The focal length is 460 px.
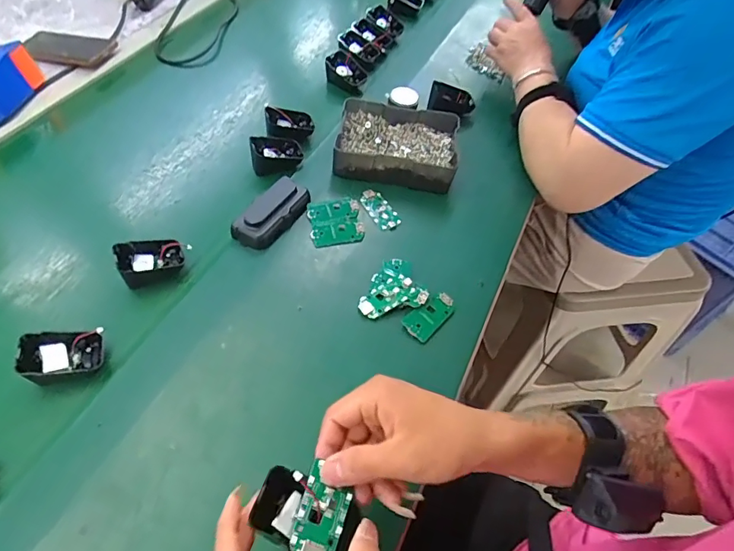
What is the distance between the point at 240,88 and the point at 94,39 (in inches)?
12.14

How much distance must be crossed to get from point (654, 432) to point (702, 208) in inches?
17.03

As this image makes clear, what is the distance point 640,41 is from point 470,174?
9.12 inches

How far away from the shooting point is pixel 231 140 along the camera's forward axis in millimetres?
657

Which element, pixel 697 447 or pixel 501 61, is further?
pixel 501 61

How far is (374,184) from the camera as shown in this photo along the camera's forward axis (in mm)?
613

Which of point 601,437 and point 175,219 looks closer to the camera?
point 601,437

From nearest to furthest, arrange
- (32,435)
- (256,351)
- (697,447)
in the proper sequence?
(697,447), (256,351), (32,435)

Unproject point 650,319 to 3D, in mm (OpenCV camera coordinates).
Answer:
(539, 85, 914)

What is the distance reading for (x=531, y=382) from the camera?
107.2cm

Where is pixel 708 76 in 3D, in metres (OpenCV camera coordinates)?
(0.348, -0.203, 0.493)

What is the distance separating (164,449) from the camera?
388 mm

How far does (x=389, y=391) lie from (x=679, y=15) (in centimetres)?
51.0

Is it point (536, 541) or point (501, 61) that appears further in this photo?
point (501, 61)

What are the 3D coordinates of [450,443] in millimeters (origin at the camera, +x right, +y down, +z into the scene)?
(54, 112, 309)

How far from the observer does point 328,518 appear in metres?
0.296

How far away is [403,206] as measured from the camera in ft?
1.947

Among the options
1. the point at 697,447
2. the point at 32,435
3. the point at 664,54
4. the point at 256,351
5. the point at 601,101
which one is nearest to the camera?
the point at 697,447

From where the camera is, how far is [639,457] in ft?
1.194

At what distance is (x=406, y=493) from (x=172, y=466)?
0.202 meters

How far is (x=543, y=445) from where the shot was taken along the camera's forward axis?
0.335 m

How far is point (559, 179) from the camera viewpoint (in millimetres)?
623

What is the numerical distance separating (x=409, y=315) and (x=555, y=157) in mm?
309
